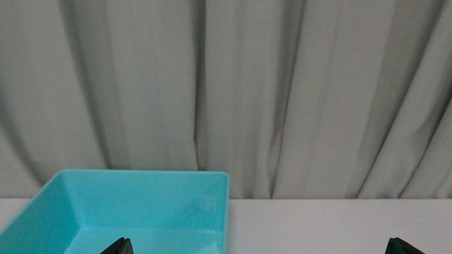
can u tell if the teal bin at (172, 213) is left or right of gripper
left

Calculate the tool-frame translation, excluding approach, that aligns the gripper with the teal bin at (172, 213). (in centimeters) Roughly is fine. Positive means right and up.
(-9, -21)

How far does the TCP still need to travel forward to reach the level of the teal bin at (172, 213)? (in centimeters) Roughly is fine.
30

